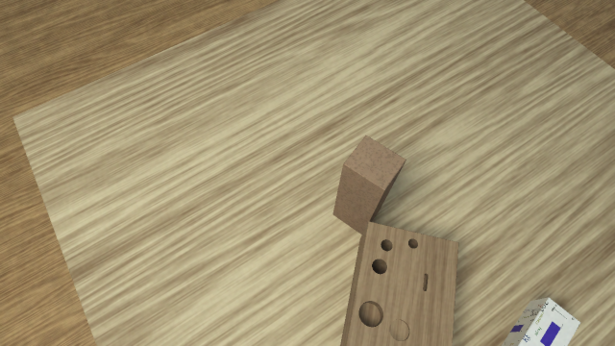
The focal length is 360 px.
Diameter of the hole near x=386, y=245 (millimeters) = 14
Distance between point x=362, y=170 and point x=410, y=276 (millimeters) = 137
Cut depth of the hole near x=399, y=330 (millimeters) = 4
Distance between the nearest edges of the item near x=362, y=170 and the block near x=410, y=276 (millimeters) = 5
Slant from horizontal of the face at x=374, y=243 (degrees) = 0
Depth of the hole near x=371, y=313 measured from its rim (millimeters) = 19
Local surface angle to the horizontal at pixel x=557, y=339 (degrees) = 0
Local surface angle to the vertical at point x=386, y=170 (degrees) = 90
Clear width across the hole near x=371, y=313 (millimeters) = 26
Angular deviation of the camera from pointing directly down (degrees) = 26
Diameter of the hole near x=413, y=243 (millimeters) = 12
